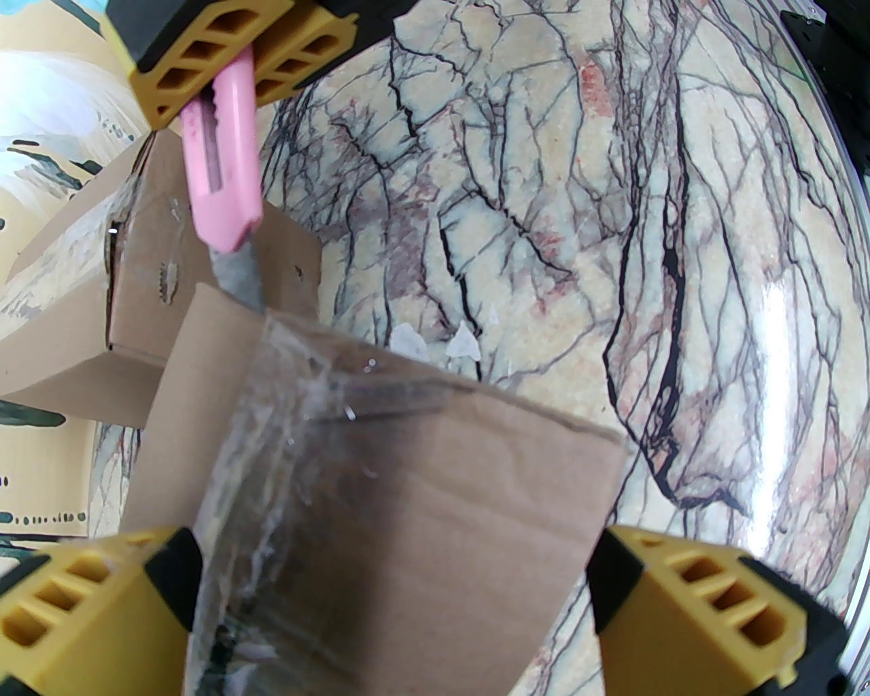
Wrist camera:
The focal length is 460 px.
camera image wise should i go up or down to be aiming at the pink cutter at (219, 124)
up
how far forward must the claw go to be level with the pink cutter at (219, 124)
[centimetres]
5.6 cm
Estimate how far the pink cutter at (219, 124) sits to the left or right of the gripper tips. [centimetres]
left 3.8 cm
